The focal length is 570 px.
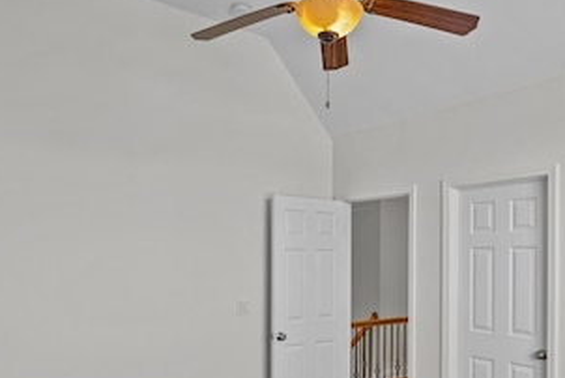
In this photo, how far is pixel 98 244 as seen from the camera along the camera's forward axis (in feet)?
12.7

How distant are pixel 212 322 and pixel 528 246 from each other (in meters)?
2.38

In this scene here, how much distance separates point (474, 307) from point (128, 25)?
3.16 metres

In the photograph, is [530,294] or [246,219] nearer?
[530,294]

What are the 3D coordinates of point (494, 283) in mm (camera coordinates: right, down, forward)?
(1507, 674, 3879)

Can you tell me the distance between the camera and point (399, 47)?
13.4 feet

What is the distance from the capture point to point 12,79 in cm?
372

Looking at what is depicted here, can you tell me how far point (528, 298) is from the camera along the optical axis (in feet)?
12.0

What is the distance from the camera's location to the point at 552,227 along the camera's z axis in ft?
11.4

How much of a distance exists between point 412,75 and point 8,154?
9.01 ft

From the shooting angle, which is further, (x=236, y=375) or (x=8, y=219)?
(x=236, y=375)

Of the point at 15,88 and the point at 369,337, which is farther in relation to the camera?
the point at 369,337

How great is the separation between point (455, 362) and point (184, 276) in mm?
2125

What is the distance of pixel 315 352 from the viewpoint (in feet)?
15.5

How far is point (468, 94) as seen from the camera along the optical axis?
13.4 feet

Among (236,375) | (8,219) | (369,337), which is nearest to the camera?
(8,219)

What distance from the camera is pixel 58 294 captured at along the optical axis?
12.1 ft

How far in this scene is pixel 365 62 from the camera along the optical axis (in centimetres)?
436

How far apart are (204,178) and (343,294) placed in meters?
1.62

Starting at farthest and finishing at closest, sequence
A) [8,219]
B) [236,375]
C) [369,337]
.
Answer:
[369,337] > [236,375] > [8,219]

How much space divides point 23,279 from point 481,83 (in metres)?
3.25

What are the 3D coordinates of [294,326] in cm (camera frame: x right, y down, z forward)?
(11, 116, 464)

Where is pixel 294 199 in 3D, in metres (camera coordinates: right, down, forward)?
(0.11, 0.10, 4.73)
